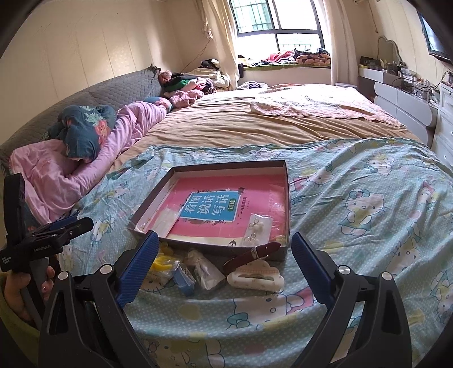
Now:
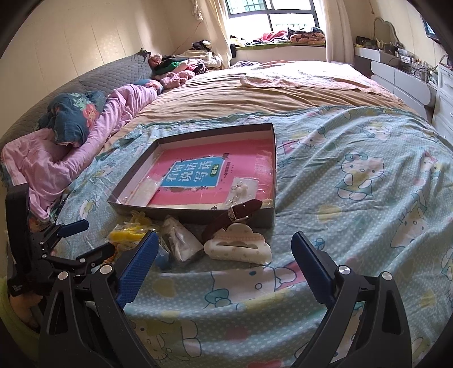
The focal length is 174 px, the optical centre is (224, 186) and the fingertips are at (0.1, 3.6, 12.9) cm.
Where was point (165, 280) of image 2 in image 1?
[191, 306]
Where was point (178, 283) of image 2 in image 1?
[203, 308]
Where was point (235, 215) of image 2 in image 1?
[257, 254]
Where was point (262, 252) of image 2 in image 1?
[277, 283]
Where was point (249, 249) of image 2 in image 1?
[267, 280]
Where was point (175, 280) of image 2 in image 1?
[200, 305]
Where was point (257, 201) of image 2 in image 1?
[277, 244]
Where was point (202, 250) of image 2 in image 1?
[224, 280]
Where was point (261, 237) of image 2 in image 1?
[276, 271]
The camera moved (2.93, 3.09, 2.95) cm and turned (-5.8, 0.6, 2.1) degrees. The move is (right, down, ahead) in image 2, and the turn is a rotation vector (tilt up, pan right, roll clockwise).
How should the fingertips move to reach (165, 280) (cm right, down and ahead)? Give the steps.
Same point in image 1: (191, 306)
Lens distortion: too large to triangulate
Estimated depth: about 17.9 cm
Right of the camera: about -7.1 cm
Down from the camera: about 11.4 cm
From the fingertips = (right, down, depth) - fingertips = (-7.1, 11.4, 17.9) - (0.1, 3.6, 12.9) = (-7.2, 7.8, 5.0) cm
Between the fingers? no
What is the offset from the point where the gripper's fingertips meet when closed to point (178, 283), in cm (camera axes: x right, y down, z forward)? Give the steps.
Same point in image 1: (203, 308)
Lens distortion: too large to triangulate
Estimated depth: about 17.6 cm
Right of the camera: about -5.5 cm
Down from the camera: about 11.4 cm
From the fingertips = (right, down, depth) - fingertips = (-5.5, 11.4, 17.6) - (0.1, 3.6, 12.9) = (-5.6, 7.8, 4.7) cm
Between the fingers? no
